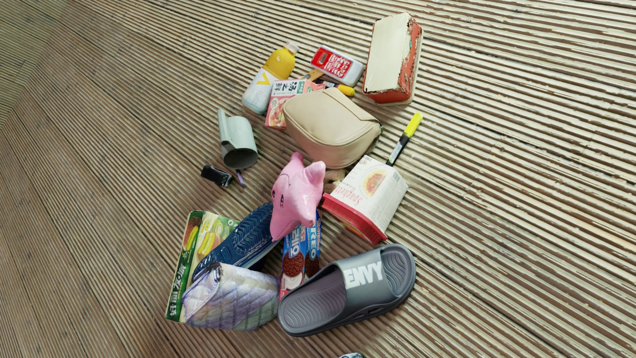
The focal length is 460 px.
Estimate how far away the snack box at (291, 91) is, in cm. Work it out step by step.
Endpoints: (271, 88), (325, 88)
Physical size ≈ 12.1 cm
Size in pixels = 325 − 271 = 54 px
Distance from the camera = focal length × physical size ÷ size in pixels = 460 × 12.1 ÷ 54 = 103.1 cm
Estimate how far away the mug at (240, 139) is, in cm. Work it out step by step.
Endpoints: (223, 109), (232, 168)
Physical size ≈ 14.3 cm
Size in pixels = √((232 − 223)² + (168 − 109)²) = 60 px
Distance from the camera = focal length × physical size ÷ size in pixels = 460 × 14.3 ÷ 60 = 109.6 cm
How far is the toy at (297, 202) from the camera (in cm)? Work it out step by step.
Endpoints: (298, 152), (276, 240)
Physical size ≈ 17.1 cm
Size in pixels = √((298 − 276)² + (240 − 152)²) = 91 px
Distance from the camera = focal length × physical size ÷ size in pixels = 460 × 17.1 ÷ 91 = 86.4 cm
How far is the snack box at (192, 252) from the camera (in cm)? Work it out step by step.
Endpoints: (222, 215), (165, 317)
Physical size ≈ 25.8 cm
Size in pixels = √((222 − 165)² + (317 − 215)²) = 117 px
Distance from the camera = focal length × physical size ÷ size in pixels = 460 × 25.8 ÷ 117 = 101.4 cm
